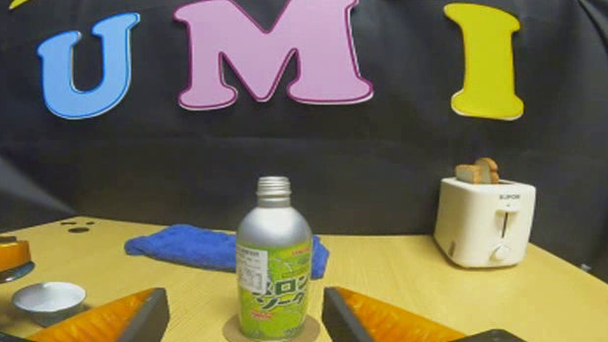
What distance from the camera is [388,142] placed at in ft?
1.85

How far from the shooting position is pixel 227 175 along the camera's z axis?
1.904ft

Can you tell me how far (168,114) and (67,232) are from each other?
1.326ft

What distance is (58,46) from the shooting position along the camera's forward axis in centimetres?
42.8

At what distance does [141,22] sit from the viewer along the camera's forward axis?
45.8 cm

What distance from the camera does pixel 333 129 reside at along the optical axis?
55.6 centimetres

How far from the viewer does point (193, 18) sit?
1.536ft

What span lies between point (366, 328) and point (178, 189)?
0.57m

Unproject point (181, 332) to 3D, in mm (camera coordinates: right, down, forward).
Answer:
(-121, 194, 251)

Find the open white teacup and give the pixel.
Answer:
(49, 300)

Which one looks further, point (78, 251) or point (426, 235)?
point (426, 235)

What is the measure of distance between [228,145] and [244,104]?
0.10 metres

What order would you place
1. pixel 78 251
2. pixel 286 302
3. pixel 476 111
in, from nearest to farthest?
pixel 286 302 < pixel 78 251 < pixel 476 111

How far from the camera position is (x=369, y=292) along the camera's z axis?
1.241 feet

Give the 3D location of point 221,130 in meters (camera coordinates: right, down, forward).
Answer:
(-0.155, -0.089, 0.551)

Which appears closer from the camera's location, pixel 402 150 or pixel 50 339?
pixel 50 339

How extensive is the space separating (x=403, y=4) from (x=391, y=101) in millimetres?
242

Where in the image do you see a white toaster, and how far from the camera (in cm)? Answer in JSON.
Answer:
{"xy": [485, 221], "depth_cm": 40.1}

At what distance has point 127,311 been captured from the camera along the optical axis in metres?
0.10
